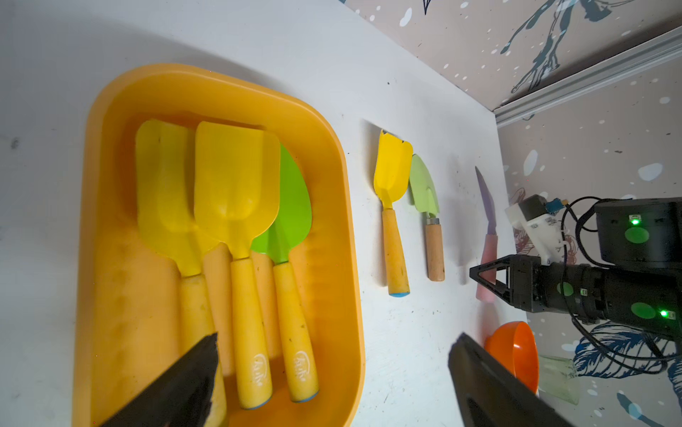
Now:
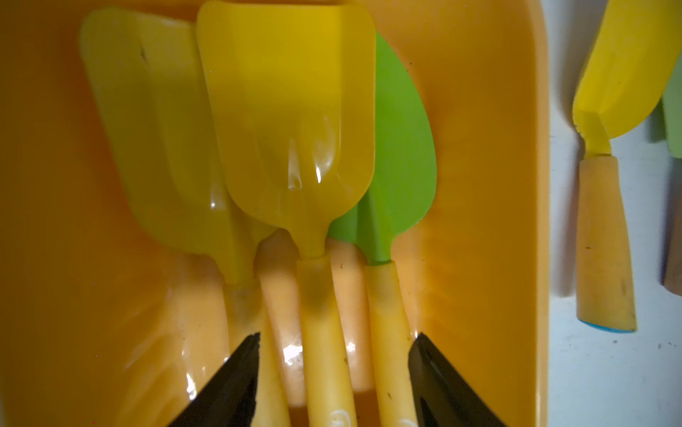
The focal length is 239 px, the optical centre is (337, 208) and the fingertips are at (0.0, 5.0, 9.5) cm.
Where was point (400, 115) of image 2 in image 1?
[291, 182]
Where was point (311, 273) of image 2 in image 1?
[241, 268]
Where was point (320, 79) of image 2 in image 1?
[251, 163]
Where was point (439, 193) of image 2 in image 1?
[313, 223]
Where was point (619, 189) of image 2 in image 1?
[397, 225]
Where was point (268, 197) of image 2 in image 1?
[216, 222]
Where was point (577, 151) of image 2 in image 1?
[380, 207]
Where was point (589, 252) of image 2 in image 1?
[388, 256]
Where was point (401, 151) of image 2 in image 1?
[292, 201]
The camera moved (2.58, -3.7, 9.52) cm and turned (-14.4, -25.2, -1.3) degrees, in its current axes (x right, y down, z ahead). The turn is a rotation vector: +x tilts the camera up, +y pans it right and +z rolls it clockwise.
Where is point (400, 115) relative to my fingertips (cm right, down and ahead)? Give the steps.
In image 1: (291, 182)
Lens distortion: small
With the camera's turn undone = (291, 182) rotated by (14.4, 25.2, 1.3) degrees = (400, 116)
Shift in y = 116 - 115 = 1 px, too small to triangulate
Depth ~ 11.4 cm
Right of the camera ~ 3.0 cm
Down from the camera ~ -4.2 cm
Offset = (right, down, depth) - fingertips = (3.0, -4.2, 11.4) - (0.0, 5.0, 9.5) = (3.0, -9.2, 1.9) cm
Between the fingers? no
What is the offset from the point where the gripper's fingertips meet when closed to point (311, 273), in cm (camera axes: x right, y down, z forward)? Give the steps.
In image 1: (241, 268)
Lens distortion: small
With the camera's turn undone = (241, 268) rotated by (14.4, 25.2, 1.3) degrees = (352, 203)
Shift in y = 203 - 273 = -70 px
Pixels from centre = 203 - 208 = -5 px
Depth = (focal length * move down - pixels from centre * move ahead) / shift = (239 * (-3.7) - (-5) * 9.52) / (-70) = (-884.3 - (-47.6)) / (-70) = -836.7 / (-70) = 12.0 cm
Right of the camera ~ -1.3 cm
Down from the camera ~ 3.0 cm
Offset = (right, down, depth) - fingertips = (-1.3, 3.0, 12.0) - (0.0, 5.0, 9.5) = (-1.3, -2.0, 2.5) cm
Between the fingers? no
